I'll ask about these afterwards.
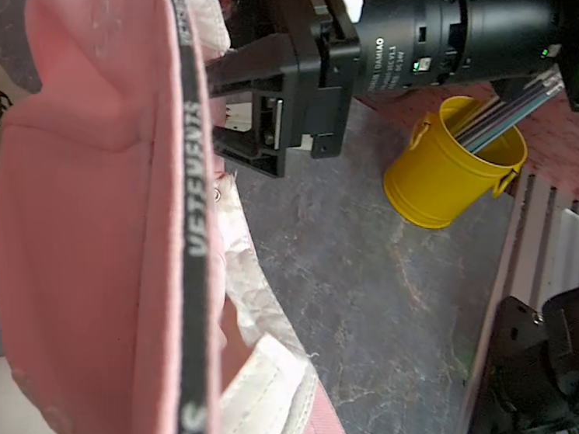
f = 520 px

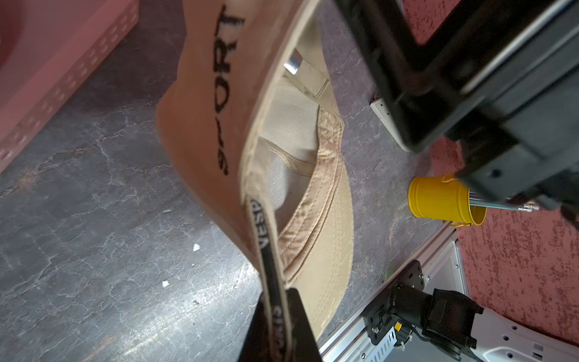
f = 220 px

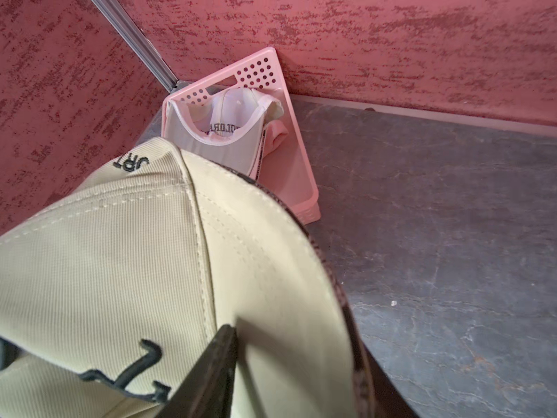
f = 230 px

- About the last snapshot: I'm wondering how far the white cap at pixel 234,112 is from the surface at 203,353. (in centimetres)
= 44.1
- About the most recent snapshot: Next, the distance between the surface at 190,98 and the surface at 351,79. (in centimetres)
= 33.1
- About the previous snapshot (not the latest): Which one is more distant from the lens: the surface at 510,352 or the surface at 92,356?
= surface at 510,352
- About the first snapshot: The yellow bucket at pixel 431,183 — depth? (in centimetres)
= 64.3
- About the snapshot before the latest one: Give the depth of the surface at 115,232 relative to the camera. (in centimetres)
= 22.9
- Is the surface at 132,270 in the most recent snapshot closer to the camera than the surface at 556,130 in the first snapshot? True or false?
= True
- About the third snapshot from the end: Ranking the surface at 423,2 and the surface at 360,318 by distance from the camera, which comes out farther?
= surface at 360,318
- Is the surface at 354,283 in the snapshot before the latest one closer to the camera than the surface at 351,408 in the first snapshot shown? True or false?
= True
